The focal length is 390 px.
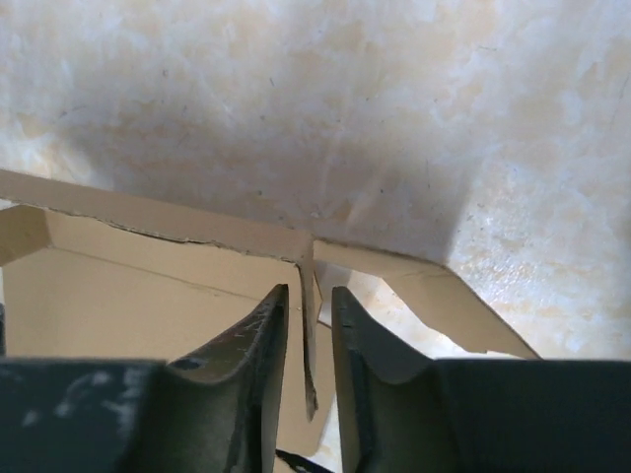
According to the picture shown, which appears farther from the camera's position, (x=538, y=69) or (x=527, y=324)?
(x=527, y=324)

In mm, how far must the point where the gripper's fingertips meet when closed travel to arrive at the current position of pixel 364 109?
212

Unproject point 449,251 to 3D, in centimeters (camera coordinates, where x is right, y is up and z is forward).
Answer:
(11.3, -1.0, 32.6)

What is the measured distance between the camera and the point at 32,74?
1.281ft

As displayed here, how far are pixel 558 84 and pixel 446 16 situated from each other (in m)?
0.095

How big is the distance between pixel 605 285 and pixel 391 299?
6.61 inches

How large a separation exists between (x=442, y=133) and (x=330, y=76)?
10.1 cm

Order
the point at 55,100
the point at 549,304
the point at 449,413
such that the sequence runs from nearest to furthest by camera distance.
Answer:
the point at 449,413, the point at 549,304, the point at 55,100

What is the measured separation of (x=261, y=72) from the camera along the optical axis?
328 millimetres

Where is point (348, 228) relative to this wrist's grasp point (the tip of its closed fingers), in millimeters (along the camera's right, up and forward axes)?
(33, 30, 194)

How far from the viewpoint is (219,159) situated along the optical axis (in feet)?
1.178

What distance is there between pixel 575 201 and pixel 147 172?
37.9 centimetres

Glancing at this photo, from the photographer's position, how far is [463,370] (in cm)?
3.7

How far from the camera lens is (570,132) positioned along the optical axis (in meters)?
0.280

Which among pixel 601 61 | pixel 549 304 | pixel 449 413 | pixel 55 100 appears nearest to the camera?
pixel 449 413

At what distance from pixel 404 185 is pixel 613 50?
0.544 feet

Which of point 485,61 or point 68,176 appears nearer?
point 485,61

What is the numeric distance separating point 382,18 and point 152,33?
8.09 inches

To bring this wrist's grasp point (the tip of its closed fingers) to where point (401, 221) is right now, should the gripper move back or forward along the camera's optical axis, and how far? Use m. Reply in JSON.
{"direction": "forward", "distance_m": 0.180}

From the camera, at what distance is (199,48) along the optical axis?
0.337m

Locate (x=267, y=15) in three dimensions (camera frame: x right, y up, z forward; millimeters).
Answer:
(-39, 184, 315)

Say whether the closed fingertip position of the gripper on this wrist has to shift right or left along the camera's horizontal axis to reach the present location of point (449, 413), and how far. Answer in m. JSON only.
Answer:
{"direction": "right", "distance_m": 0.018}

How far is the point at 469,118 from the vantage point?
0.295 meters

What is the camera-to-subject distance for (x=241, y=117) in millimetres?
343

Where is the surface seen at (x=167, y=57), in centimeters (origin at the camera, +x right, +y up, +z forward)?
(-13.4, 16.5, 34.7)

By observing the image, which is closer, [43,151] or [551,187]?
[551,187]

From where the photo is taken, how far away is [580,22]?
26.2 centimetres
